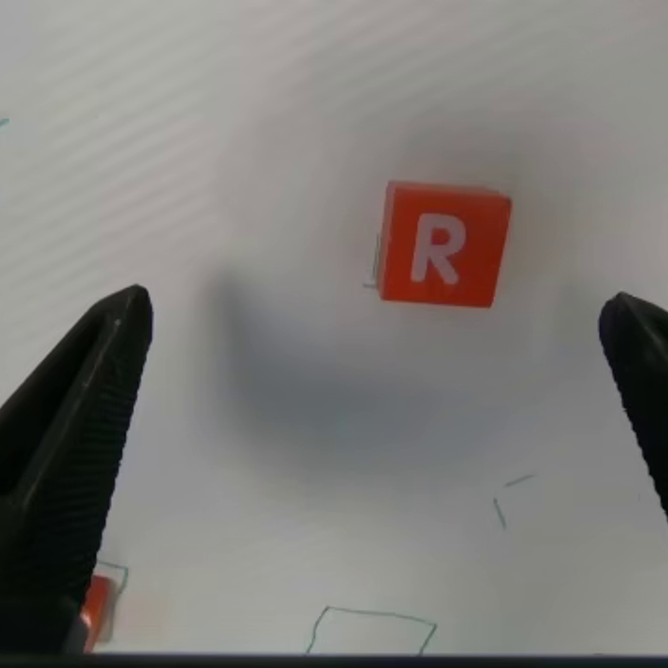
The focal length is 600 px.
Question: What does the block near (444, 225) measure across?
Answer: 3.1 centimetres.

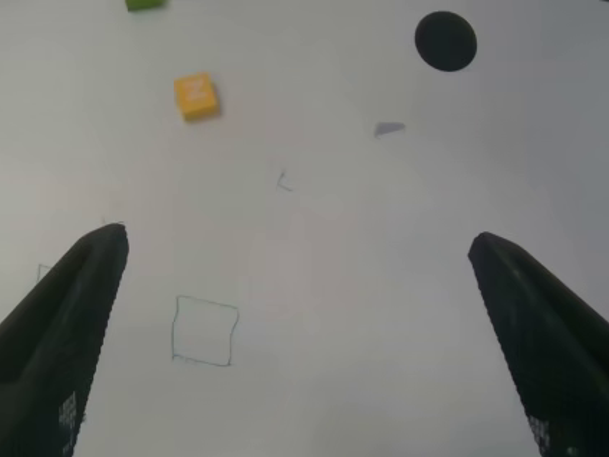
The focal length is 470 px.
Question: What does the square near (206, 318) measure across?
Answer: 4.6 centimetres.

